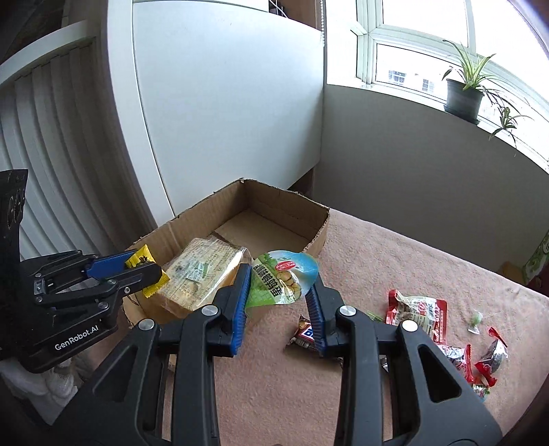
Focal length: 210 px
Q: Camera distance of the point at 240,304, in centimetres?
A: 8.5 cm.
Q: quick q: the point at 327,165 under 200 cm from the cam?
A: Yes.
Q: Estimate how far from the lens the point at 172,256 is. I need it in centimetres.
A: 28.1 cm.
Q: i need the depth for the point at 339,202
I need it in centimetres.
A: 87.3 cm.
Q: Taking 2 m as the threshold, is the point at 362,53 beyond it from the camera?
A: No.
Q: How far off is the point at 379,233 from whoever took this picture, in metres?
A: 0.322 m.
